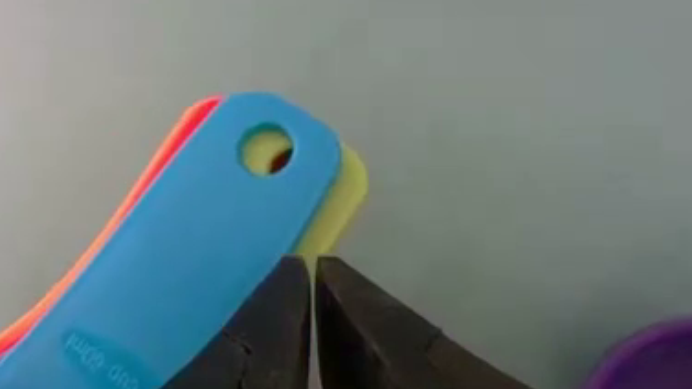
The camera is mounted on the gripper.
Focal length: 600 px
**distance from camera to the surface at (588, 50)?
(A) 10.0 inches
(B) 6.6 inches**
(B) 6.6 inches

**Tell me the distance from the camera to the surface at (395, 257).
(A) 6.8 inches
(B) 11.0 inches**
(A) 6.8 inches

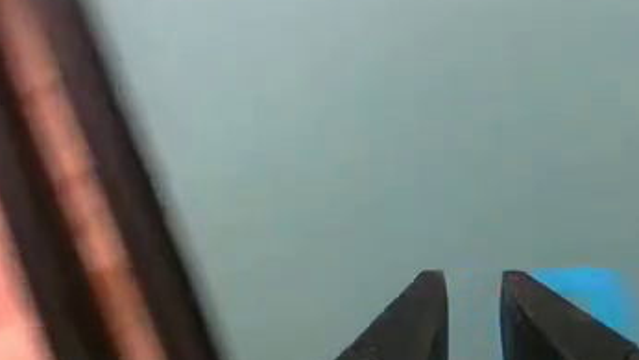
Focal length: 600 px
**distance from camera to the surface at (23, 292)?
(A) 17.6 inches
(B) 28.9 inches
(C) 10.8 inches**
(C) 10.8 inches

**Tell me the distance from the camera to the surface at (307, 124).
(A) 8.6 inches
(B) 4.3 inches**
(A) 8.6 inches

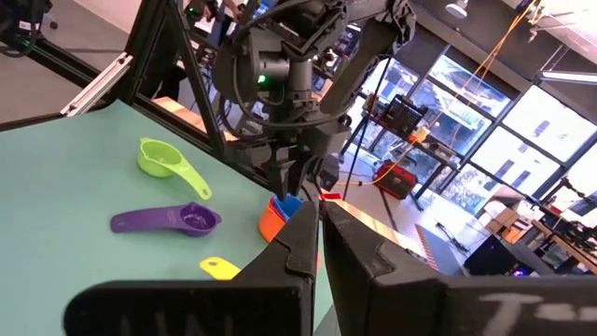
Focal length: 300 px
**distance from camera to the surface at (363, 41)?
(A) 32.4 inches
(B) 20.0 inches**
(B) 20.0 inches

**Tell me the distance from the camera to the surface at (485, 50).
(A) 134.9 inches
(B) 248.0 inches**
(A) 134.9 inches

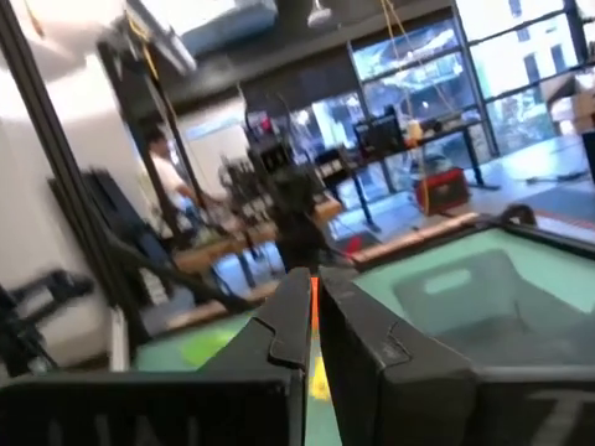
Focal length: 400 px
**distance from camera to the surface at (495, 208)?
(A) 137.6 inches
(B) 211.9 inches
(C) 326.3 inches**
(A) 137.6 inches

**Tell me the distance from the camera to the surface at (17, 221).
(A) 84.1 inches
(B) 139.6 inches**
(A) 84.1 inches

